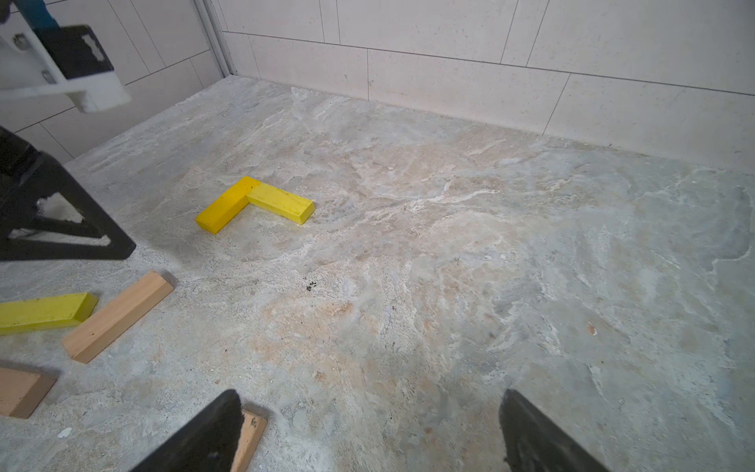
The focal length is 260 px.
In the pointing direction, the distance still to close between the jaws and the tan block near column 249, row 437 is 4.9 centimeters.
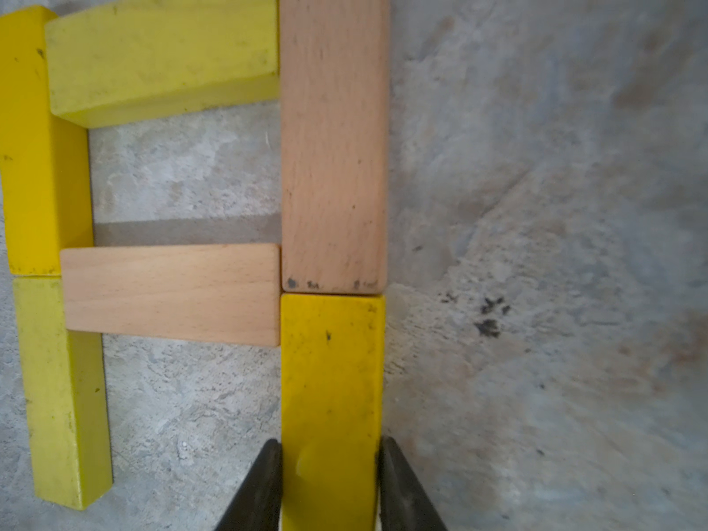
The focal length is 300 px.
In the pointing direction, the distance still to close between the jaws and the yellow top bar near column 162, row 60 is 5.0 centimeters.
